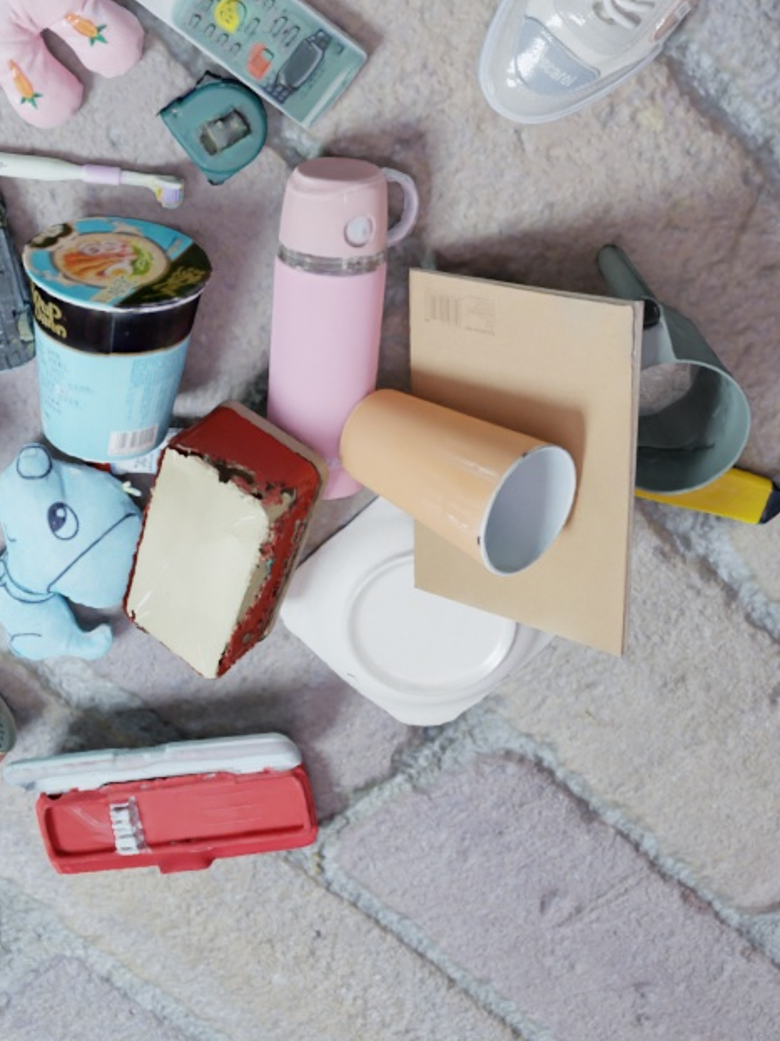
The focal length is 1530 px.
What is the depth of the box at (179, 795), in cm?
107.7
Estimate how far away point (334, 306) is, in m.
0.886
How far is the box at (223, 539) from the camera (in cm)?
94.0
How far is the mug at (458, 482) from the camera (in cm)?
88.0
